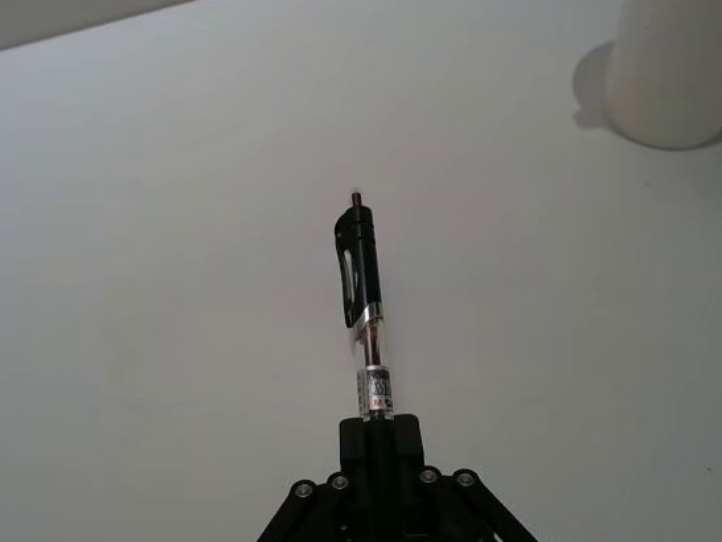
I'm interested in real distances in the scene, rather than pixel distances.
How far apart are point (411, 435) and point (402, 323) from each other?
0.228 feet

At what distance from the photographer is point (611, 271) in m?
0.226

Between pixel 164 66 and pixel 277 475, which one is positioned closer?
pixel 277 475

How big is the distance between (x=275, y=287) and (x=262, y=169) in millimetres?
71

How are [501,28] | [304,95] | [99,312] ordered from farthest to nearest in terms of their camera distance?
[501,28] > [304,95] > [99,312]

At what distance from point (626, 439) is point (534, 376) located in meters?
0.038

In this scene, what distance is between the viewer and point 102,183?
0.267 metres

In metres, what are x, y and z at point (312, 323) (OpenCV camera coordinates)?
(-0.020, 0.022, 0.222)

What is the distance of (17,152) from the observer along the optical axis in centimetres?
28.1

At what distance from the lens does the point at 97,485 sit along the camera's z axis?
193 millimetres

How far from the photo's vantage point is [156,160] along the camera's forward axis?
273mm

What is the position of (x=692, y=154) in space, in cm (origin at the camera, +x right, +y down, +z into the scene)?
(16.4, -5.8, 25.5)

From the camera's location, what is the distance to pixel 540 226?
23.9 centimetres

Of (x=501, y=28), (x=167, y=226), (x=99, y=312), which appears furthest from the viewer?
(x=501, y=28)

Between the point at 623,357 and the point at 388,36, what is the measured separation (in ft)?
0.762

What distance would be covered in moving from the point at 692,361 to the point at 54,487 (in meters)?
0.248

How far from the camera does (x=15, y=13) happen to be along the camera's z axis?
0.335m

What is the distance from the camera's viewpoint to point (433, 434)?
196 millimetres

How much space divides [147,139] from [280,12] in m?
0.133

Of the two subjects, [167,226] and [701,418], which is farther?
[167,226]

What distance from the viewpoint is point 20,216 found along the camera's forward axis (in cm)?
25.7

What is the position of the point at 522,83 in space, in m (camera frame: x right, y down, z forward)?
(0.091, -0.106, 0.291)
